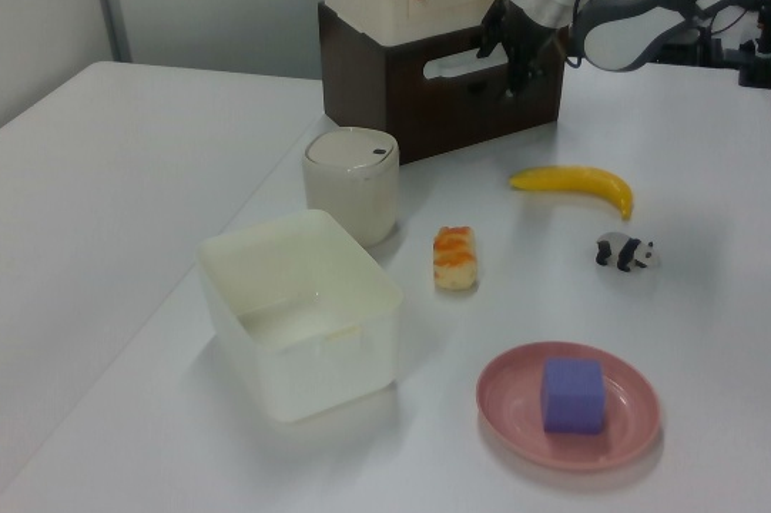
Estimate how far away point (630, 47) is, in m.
1.050
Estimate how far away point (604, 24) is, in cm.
104.8
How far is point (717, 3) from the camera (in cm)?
97.8
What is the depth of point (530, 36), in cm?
122.3
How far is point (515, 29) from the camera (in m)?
1.230
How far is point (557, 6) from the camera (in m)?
1.155
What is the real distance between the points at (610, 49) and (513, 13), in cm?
20.8
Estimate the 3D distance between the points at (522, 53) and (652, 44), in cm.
25.1
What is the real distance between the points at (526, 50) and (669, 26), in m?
0.266
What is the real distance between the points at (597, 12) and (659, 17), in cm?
7.3
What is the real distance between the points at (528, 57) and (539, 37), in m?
0.043
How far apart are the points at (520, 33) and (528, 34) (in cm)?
1.0
